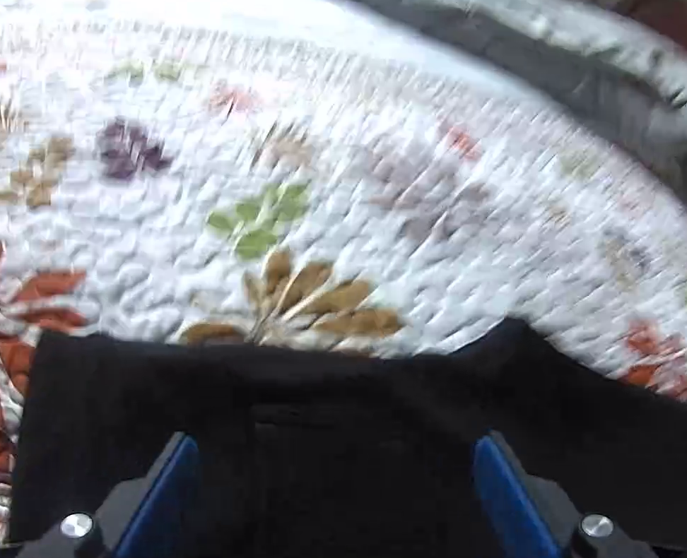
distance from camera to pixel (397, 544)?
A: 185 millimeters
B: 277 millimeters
A: 185 millimeters
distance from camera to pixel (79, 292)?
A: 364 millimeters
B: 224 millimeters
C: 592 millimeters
B: 224 millimeters
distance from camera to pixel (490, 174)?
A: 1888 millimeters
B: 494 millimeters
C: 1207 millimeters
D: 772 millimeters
B: 494 millimeters
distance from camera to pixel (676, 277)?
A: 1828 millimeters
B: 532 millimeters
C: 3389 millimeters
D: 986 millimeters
B: 532 millimeters
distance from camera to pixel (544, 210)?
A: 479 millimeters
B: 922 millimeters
A: 479 millimeters
